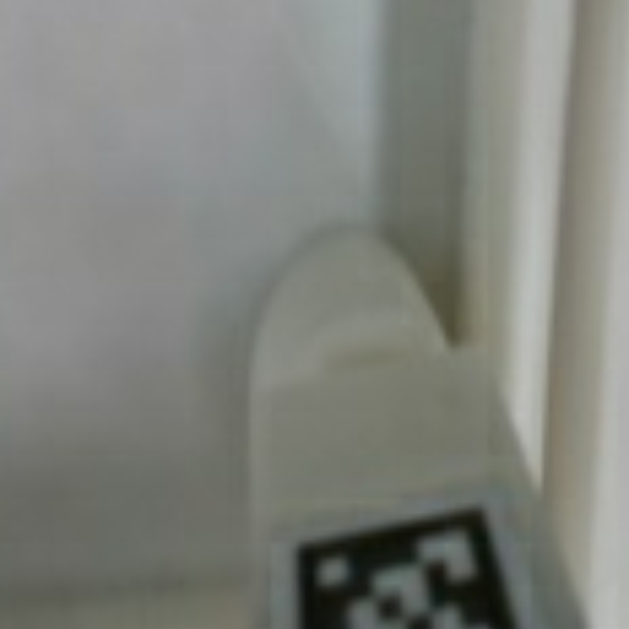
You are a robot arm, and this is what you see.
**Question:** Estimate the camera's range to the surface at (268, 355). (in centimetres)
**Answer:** 13.5 cm

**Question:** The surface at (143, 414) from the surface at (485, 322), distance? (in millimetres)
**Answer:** 56 mm

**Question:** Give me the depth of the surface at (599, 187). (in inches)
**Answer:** 4.6 in

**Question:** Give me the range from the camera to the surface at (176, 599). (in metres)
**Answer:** 0.146 m

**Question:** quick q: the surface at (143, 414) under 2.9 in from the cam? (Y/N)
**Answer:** N

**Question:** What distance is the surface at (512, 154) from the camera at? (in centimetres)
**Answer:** 11.8 cm

